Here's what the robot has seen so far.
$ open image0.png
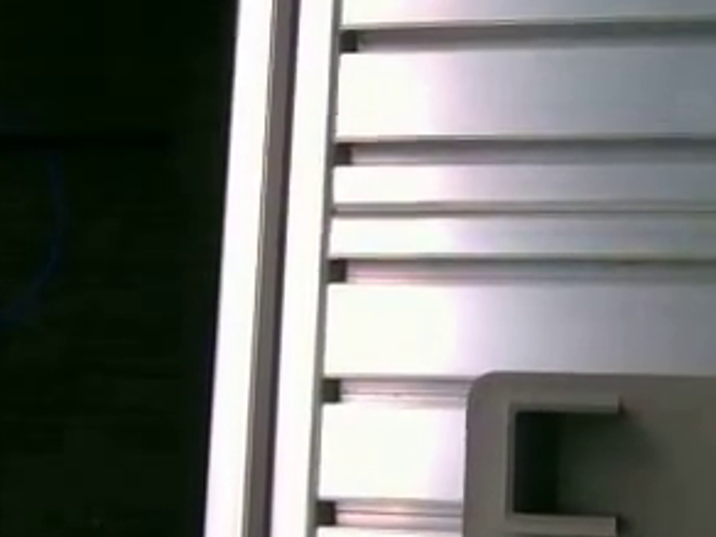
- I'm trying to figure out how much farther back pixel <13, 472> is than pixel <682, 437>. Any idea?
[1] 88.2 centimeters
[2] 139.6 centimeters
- 1
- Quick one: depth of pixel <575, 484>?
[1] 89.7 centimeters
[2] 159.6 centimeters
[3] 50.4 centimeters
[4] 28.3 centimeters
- 4
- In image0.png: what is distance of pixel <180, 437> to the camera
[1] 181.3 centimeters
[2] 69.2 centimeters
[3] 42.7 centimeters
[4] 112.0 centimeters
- 4
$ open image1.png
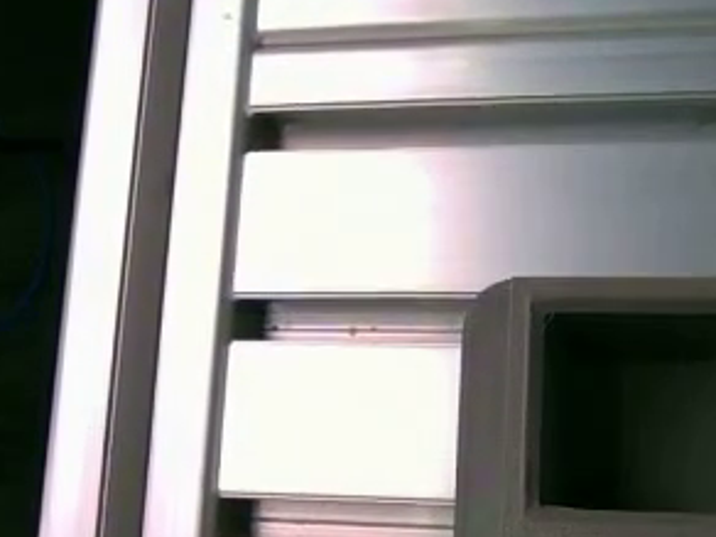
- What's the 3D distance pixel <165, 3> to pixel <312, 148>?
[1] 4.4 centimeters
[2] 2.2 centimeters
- 1
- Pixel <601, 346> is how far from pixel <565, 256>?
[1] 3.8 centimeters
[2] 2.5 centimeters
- 2
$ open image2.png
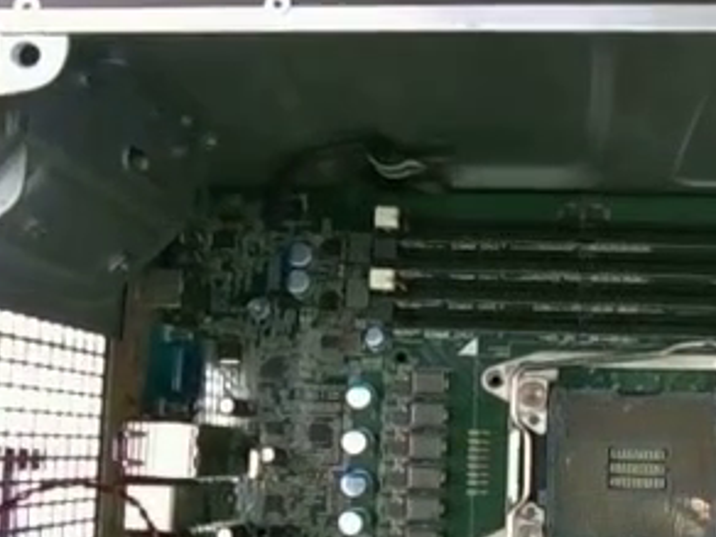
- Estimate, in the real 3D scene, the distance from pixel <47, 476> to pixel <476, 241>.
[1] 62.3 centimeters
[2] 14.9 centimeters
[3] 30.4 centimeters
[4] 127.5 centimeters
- 2
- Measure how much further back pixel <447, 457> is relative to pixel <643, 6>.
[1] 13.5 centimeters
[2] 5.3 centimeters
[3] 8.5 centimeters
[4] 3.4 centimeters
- 1
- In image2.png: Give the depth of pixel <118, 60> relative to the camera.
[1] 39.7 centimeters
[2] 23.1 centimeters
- 2
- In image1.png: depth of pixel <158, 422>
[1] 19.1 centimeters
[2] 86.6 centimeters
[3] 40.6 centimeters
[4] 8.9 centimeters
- 1
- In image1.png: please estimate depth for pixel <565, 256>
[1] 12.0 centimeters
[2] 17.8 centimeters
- 2
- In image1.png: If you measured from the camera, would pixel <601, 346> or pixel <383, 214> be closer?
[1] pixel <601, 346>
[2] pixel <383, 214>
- 1
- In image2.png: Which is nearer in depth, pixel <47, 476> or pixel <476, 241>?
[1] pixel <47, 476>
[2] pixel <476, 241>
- 1
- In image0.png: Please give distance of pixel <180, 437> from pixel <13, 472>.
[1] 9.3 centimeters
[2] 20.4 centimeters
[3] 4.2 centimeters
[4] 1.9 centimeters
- 2
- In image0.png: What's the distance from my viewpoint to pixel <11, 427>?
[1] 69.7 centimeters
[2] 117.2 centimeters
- 2
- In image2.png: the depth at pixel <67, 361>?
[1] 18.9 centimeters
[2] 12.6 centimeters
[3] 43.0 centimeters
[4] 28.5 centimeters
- 4
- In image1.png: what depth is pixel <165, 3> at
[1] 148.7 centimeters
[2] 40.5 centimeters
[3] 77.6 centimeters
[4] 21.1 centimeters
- 4
